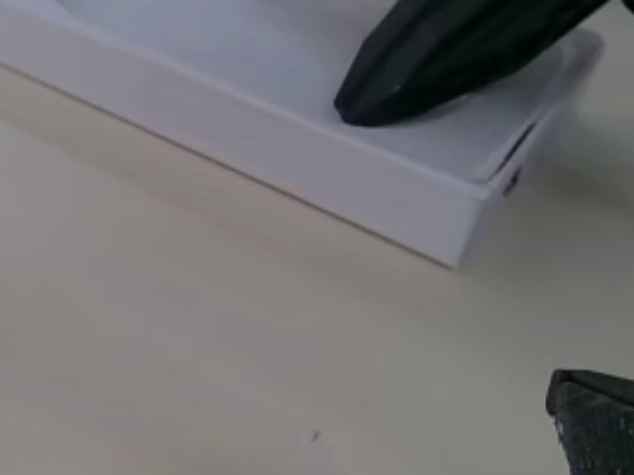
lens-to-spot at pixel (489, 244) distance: 8.9 in
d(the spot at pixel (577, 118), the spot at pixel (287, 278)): 4.4 in
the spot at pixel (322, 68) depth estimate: 10.5 in
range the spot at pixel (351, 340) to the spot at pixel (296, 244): 1.2 in
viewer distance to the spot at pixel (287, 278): 8.1 in
